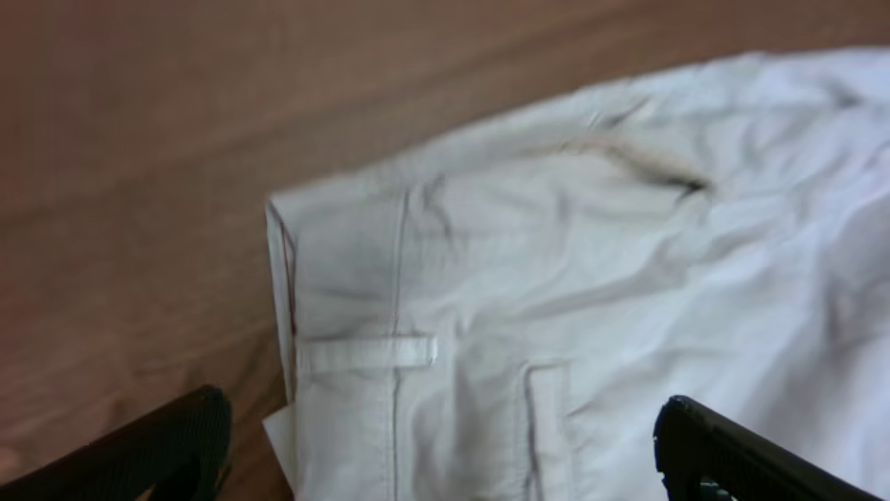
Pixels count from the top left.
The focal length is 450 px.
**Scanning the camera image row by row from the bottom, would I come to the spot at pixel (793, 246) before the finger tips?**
No.

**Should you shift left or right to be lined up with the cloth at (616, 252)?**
Aligning the TCP with the cloth requires a shift to the right.

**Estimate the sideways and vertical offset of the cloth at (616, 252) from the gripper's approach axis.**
The sideways and vertical offset from the gripper's axis to the cloth at (616, 252) is 9.0 centimeters to the right and 3.4 centimeters down.

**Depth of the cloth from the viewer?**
The depth at the cloth is 24.0 centimeters.

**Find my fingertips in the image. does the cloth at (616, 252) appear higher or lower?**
In the image, the cloth at (616, 252) appears higher than the fingertips.

